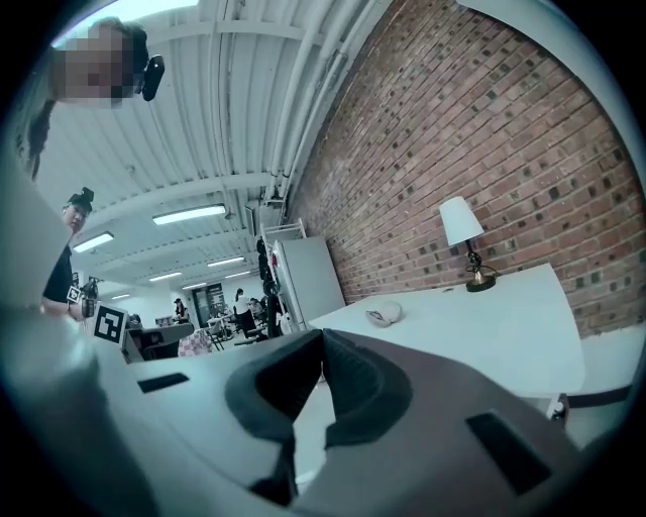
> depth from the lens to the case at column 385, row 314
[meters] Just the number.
0.55
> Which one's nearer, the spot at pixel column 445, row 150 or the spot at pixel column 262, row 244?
spot at pixel column 445, row 150
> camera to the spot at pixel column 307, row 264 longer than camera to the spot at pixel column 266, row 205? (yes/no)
No.
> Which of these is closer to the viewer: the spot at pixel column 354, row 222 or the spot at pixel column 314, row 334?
spot at pixel column 314, row 334
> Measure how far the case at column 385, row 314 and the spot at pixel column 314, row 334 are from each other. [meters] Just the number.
0.54
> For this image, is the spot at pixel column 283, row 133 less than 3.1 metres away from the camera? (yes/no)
Yes.
